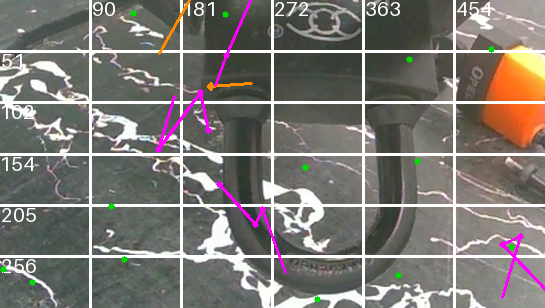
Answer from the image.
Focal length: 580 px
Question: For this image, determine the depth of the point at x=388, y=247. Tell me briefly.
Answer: Estimated at 5 inches.

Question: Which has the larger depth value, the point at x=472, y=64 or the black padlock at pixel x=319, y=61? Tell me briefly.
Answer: The point at x=472, y=64.

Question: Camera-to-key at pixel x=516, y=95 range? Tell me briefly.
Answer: 10 inches, roughly.

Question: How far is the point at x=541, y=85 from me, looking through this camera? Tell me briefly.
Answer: 10 inches.

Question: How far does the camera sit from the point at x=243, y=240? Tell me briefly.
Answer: It's roughly 5 inches from the lens.

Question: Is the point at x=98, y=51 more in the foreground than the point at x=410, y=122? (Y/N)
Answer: N

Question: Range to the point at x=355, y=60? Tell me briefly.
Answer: It's roughly 5 inches from the lens.

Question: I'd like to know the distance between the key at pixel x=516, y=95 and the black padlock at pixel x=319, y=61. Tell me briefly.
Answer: My estimate is 7 inches.

